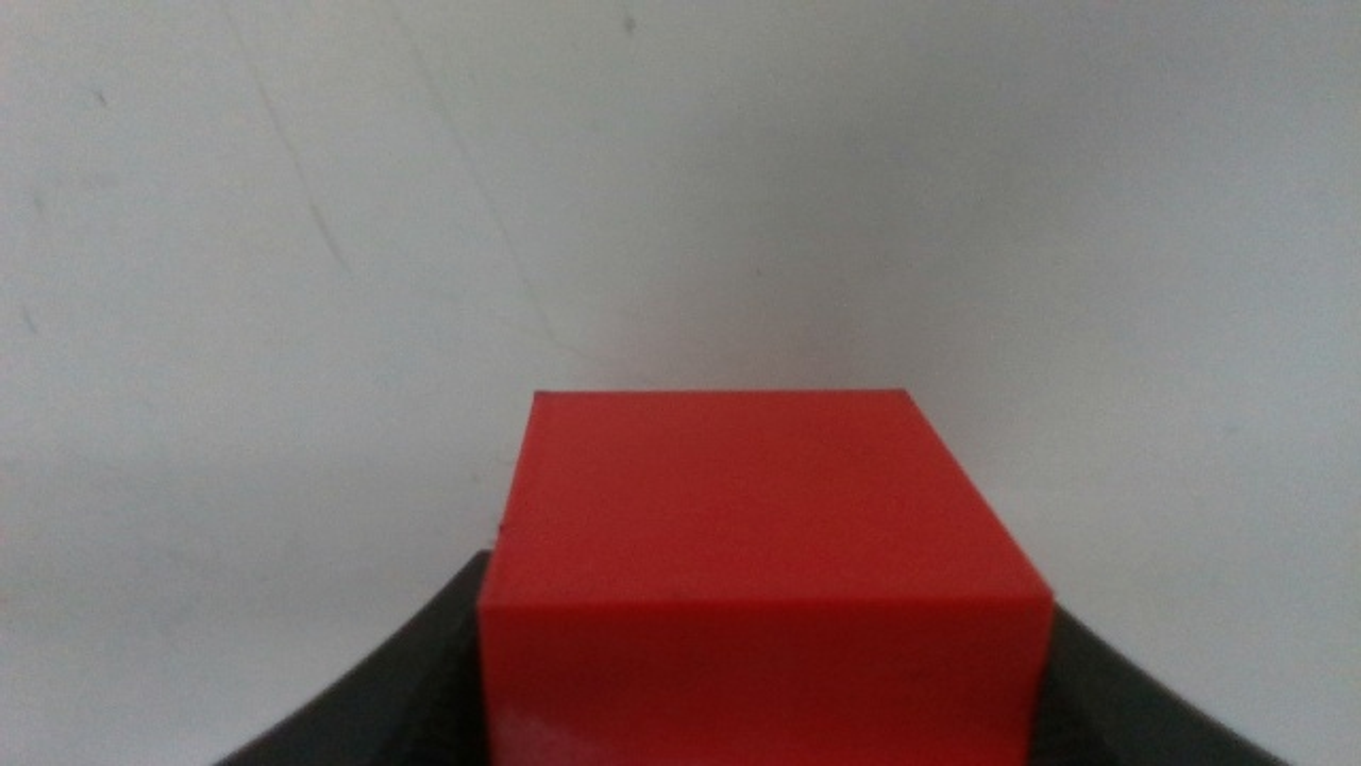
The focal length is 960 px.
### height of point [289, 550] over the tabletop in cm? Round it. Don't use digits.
zero centimetres

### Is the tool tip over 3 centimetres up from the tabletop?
yes

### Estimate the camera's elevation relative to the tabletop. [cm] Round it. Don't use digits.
sixteen centimetres

